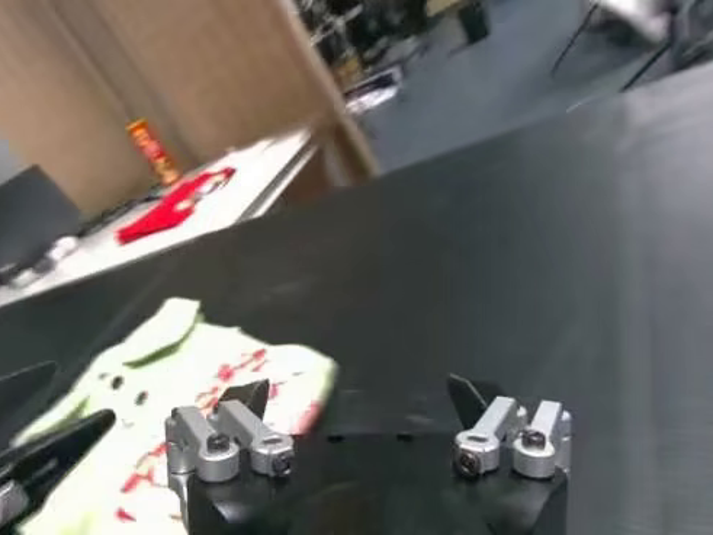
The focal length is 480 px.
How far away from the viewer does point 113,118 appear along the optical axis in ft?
5.042

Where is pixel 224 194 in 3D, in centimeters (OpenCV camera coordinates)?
(-28.5, -15.7, 101.9)

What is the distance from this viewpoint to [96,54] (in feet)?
4.703

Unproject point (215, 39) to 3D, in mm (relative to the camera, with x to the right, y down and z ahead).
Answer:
(-416, -667, 1396)

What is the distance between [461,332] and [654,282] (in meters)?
0.126

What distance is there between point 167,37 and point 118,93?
10.03 inches

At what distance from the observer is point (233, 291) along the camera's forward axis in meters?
0.531

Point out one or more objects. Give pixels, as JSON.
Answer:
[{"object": "shirt", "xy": [182, 393]}]

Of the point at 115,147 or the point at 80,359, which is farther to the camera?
the point at 115,147

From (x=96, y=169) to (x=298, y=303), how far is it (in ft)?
4.978

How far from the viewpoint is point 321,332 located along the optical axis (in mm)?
402

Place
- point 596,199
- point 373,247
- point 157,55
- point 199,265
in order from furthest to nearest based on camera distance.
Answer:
point 157,55
point 199,265
point 373,247
point 596,199

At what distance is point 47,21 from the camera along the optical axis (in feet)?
4.602

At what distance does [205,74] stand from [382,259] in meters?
1.232

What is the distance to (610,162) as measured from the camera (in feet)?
1.551

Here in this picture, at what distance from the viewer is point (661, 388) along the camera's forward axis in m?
0.247

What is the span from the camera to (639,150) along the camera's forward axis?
47.2 centimetres

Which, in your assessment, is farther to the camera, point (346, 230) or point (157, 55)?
point (157, 55)
